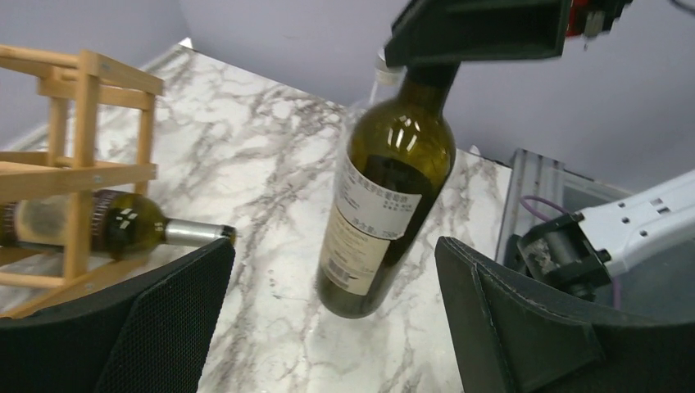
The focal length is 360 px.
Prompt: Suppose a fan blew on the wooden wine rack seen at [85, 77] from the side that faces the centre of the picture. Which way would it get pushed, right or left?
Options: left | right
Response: left

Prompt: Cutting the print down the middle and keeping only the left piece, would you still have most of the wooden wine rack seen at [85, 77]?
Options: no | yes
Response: yes

